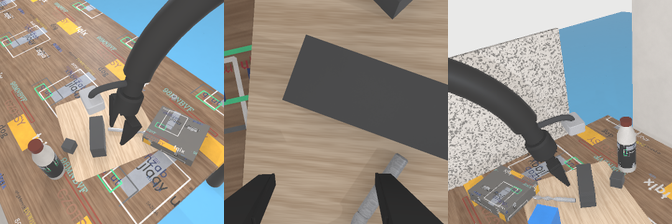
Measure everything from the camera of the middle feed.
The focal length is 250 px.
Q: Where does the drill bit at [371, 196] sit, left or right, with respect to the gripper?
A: right
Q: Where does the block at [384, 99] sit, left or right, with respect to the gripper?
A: right
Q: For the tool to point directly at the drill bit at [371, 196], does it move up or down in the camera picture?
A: down
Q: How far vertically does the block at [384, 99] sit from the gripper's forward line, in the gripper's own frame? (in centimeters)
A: up: 4.3
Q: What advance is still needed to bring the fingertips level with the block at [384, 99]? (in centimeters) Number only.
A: 1.0
